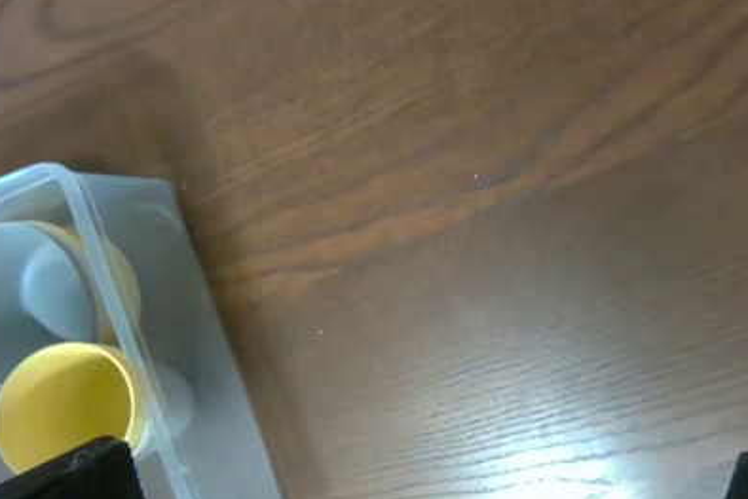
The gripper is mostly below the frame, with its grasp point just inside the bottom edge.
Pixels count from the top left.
1. how far is the yellow cup @ [69, 403] in front of gripper along the direction its pointing
(1) 0.226 m
(2) 0.364 m
(3) 0.087 m
(4) 0.140 m
1
2. What side-to-side motion aligns the claw with the yellow cup @ [69, 403]?
(1) left 0.213 m
(2) right 0.213 m
1
